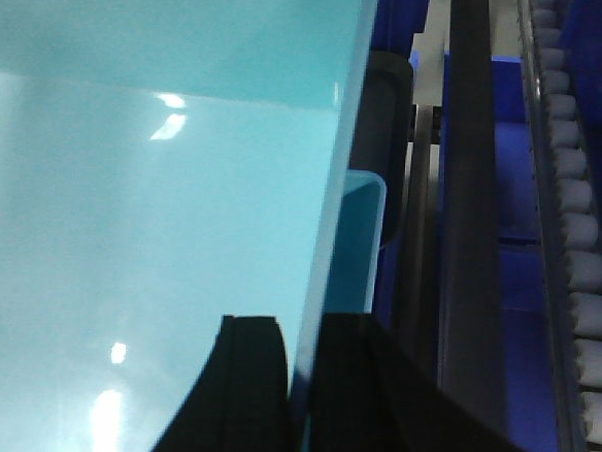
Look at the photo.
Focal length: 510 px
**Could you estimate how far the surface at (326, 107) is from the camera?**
234 mm.

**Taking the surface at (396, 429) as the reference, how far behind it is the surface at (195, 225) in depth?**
151 mm.

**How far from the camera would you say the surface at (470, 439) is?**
70 mm.

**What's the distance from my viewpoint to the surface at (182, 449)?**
71 mm.

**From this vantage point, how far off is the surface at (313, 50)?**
207 mm.

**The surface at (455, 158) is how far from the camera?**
404 mm.

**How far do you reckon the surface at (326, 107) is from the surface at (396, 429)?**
182 mm.

